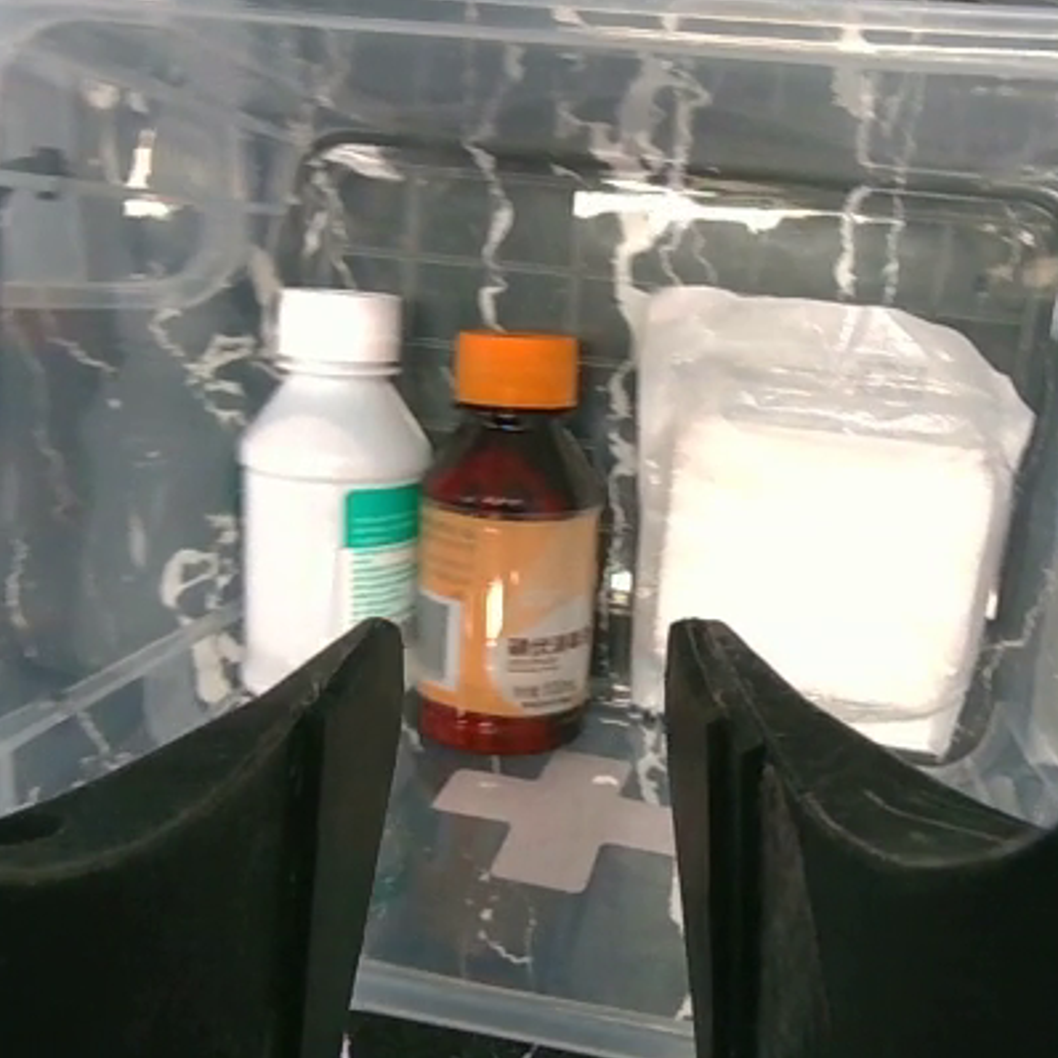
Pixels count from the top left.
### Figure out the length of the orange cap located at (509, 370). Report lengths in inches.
1.1 in.

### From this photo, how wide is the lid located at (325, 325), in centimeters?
1.6 cm.

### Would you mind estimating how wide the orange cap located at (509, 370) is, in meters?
0.017 m.

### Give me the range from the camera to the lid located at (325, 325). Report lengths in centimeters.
24.2 cm.

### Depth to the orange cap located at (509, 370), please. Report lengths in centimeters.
23.7 cm.

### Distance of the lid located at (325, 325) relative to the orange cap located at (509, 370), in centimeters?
4.4 cm.

